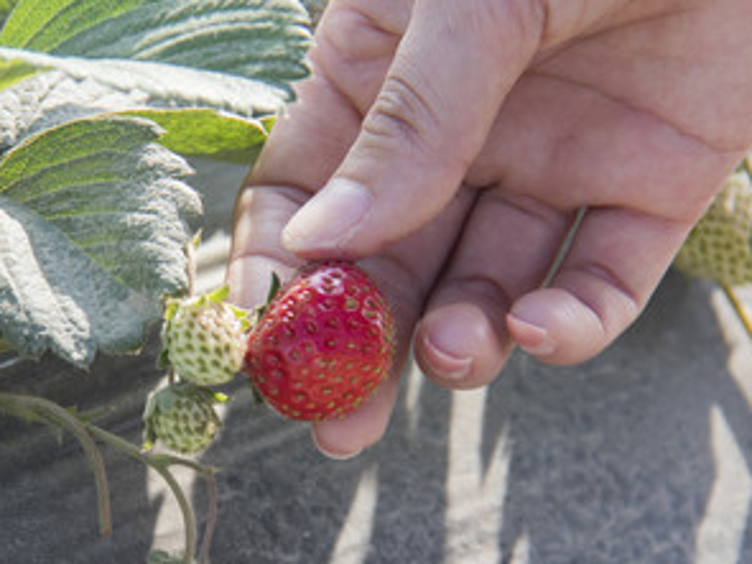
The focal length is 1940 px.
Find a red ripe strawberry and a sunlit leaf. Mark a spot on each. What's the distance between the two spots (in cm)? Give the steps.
Red ripe strawberry: at (322, 343), depth ~ 36.1 cm
Sunlit leaf: at (62, 238), depth ~ 36.0 cm
Offset in the image plane ~ 5.2 cm
Depth offset = 36.1 - 36.0 = 0.1 cm
Total distance = sqrt(offset in the image plane**2 + depth offset**2) = sqrt(5.2**2 + 0.1**2) = 5.2 cm
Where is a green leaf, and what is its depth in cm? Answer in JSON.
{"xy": [164, 6], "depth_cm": 35.7}
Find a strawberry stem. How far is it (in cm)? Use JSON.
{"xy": [36, 417], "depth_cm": 40.0}
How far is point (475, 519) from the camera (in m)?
0.451
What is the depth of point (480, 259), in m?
0.442
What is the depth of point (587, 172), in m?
0.454
